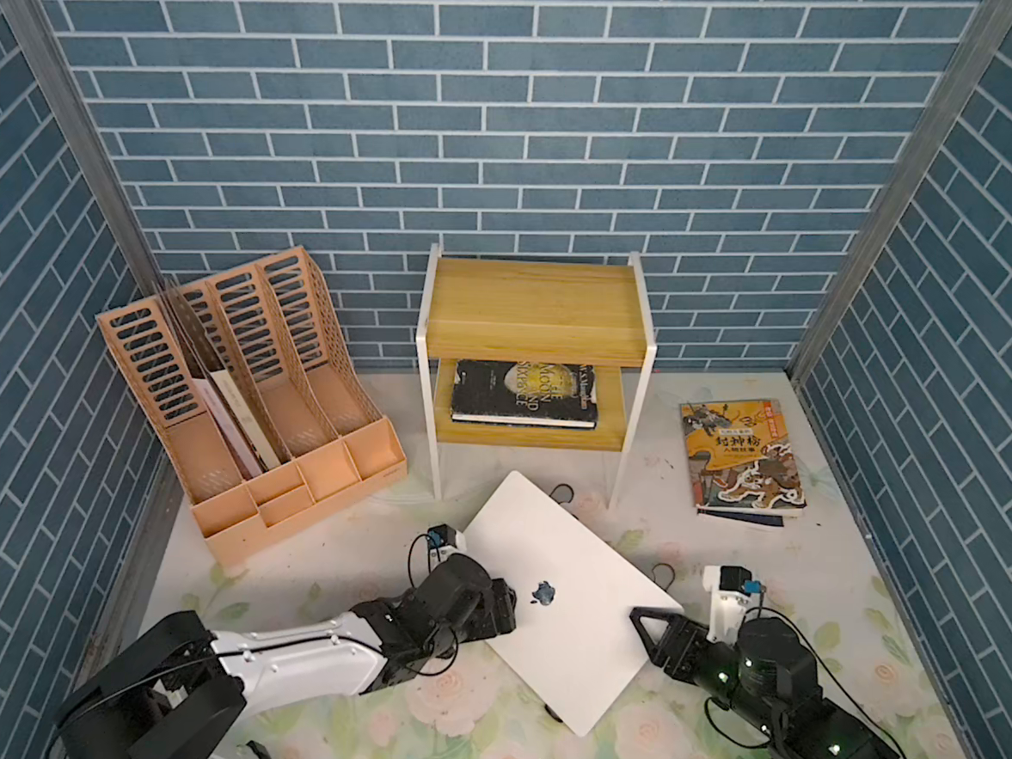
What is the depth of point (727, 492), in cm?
103.9
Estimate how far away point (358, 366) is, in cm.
127.1
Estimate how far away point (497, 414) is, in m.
0.92
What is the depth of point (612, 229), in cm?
103.6
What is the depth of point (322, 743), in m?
0.81
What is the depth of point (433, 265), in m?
0.87
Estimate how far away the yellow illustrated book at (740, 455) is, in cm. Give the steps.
Opposite edges: (689, 460), (792, 450)
Actual span: about 17.2 cm
Span in the image = sqrt((792 - 689)^2 + (460 - 450)^2) = 103 px
Focal length: about 630 px
Depth = focal length * actual span / span in the image = 630 * 17.2 / 103 = 105.2 cm
